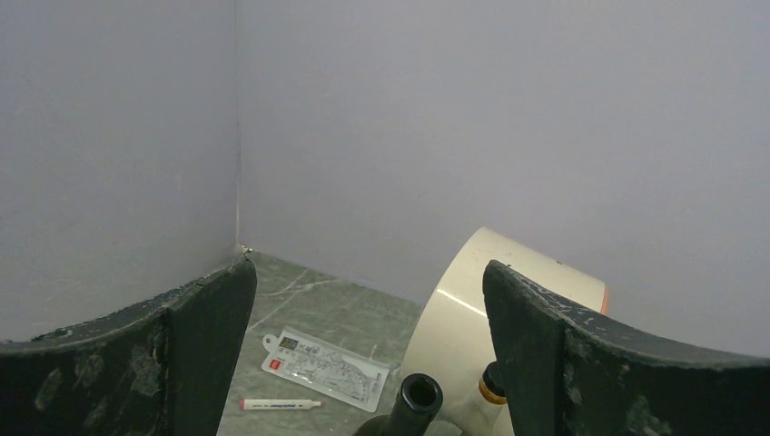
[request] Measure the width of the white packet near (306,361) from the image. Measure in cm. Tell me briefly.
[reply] Probably around 7.3 centimetres.
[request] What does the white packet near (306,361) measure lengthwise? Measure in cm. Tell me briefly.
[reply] Around 18.9 centimetres, longest side.
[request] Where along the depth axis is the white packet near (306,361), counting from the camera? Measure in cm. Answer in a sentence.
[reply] The camera is 58.3 centimetres from the white packet near (306,361).
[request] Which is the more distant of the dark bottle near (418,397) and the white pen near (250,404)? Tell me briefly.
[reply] Probably the white pen.
